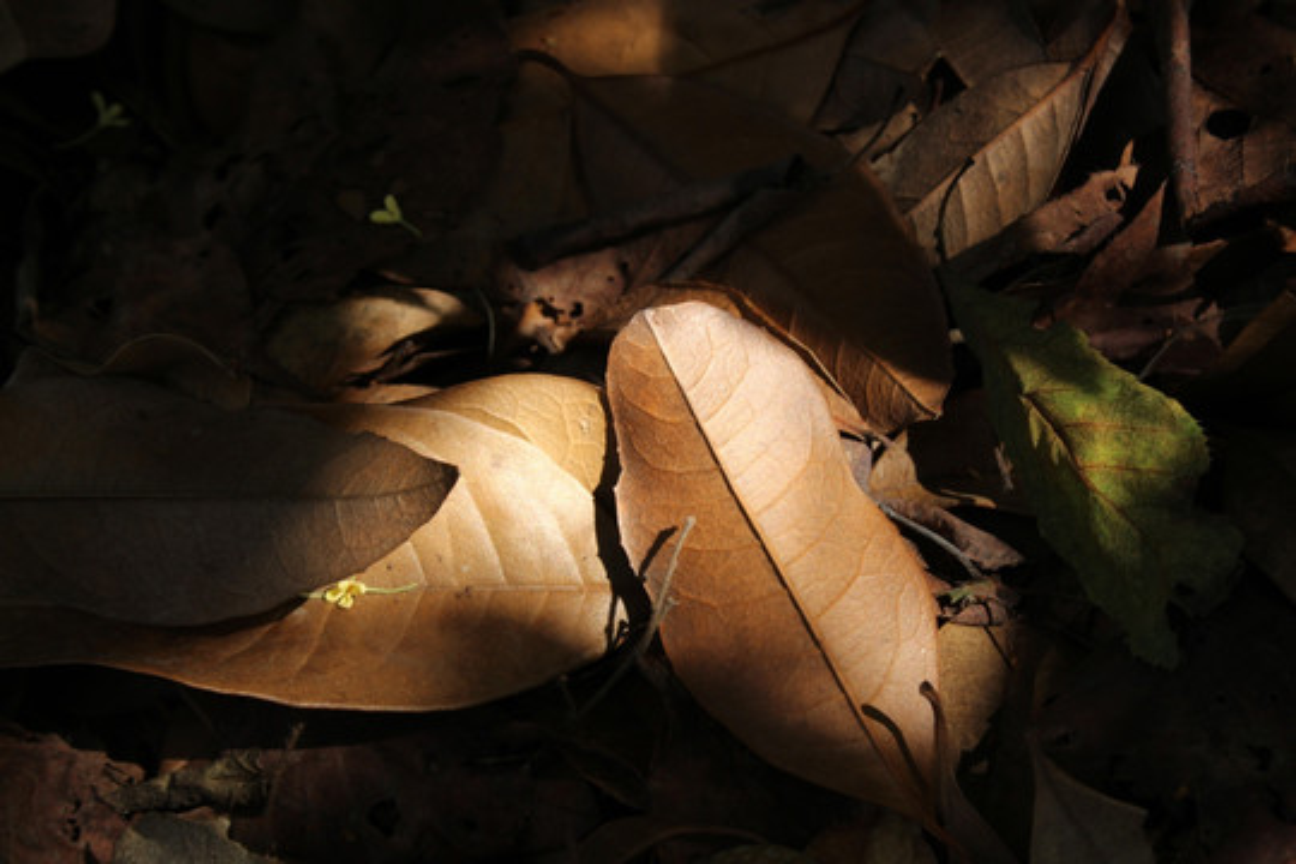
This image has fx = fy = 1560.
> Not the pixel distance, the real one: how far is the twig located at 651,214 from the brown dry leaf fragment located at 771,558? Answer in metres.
0.088 metres
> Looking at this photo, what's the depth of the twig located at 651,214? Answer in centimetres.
32.1 centimetres
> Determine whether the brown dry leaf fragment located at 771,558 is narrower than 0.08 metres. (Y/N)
Y
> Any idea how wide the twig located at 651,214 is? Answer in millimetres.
6 millimetres
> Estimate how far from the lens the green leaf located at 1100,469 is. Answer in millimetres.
276 millimetres
